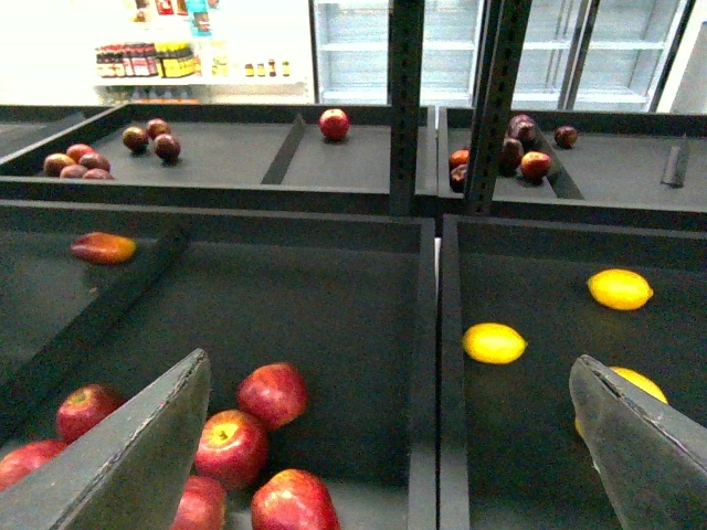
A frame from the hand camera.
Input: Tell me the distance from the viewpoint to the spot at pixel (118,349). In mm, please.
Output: About 680mm from the camera.
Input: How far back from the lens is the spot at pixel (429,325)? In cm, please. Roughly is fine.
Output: The spot at pixel (429,325) sits about 63cm away.
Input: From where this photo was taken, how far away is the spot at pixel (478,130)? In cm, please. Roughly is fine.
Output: The spot at pixel (478,130) sits about 82cm away.
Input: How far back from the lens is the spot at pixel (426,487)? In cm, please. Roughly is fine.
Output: I'd estimate 42cm.
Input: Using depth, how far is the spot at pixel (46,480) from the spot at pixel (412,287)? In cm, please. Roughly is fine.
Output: Somewhere around 74cm.
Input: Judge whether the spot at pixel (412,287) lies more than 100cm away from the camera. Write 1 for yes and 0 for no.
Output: 0
